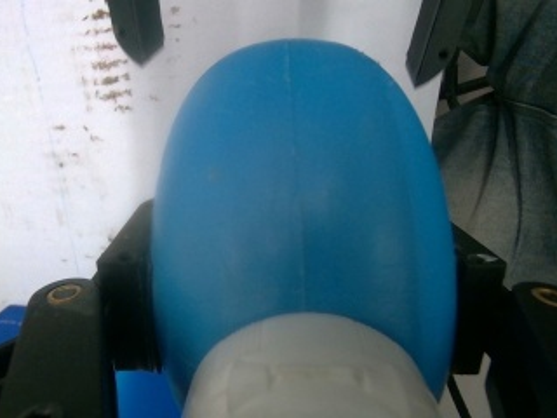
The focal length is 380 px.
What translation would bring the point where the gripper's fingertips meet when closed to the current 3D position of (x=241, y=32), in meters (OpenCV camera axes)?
(-0.026, -0.131, 0.148)

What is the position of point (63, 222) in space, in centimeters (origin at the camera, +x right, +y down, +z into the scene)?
(-19.4, 1.2, 32.5)

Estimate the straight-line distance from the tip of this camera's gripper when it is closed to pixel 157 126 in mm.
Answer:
212

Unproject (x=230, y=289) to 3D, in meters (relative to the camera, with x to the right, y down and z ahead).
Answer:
(-0.008, 0.014, 0.065)

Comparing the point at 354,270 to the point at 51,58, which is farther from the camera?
the point at 51,58

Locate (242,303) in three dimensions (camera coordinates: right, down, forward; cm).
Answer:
(-0.6, 1.6, 6.5)

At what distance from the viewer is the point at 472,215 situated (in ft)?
1.374

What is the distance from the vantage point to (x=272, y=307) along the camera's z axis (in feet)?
0.211

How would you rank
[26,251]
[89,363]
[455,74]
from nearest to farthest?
[89,363]
[26,251]
[455,74]

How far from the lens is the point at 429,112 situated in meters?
0.277

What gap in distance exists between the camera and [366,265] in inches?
2.60

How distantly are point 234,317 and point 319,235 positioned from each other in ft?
0.067

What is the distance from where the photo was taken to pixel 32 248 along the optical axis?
0.338m

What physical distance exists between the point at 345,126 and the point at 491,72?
17.15 inches

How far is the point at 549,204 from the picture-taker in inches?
15.61

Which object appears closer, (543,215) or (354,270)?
(354,270)

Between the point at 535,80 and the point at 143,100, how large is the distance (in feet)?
1.219

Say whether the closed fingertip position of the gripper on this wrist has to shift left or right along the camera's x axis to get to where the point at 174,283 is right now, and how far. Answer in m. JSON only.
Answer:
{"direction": "left", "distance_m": 0.019}

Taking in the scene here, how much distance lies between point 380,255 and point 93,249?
0.329 m

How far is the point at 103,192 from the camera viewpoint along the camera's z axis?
0.313 metres

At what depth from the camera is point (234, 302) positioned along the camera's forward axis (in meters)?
0.065

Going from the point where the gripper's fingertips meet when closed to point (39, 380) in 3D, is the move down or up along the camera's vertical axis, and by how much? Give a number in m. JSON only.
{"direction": "down", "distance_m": 0.016}

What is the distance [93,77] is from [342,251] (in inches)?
11.14

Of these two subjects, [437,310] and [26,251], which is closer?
[437,310]

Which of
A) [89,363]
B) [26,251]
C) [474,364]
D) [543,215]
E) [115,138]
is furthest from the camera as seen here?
[543,215]

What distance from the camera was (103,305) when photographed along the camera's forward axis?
7.1 centimetres

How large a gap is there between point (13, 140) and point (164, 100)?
0.462 feet
